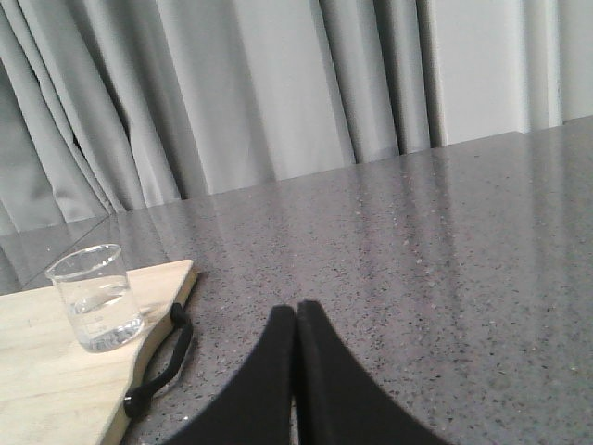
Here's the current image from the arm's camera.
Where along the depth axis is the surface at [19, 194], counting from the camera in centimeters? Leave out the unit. 75.0
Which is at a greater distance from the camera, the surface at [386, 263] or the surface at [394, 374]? surface at [386, 263]
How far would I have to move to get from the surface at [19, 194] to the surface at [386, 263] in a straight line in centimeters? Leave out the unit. 64.8
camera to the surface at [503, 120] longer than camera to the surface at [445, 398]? yes
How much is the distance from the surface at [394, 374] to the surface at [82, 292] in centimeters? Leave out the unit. 20.4
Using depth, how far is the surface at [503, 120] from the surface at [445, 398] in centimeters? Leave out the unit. 60.9
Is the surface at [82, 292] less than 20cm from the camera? no
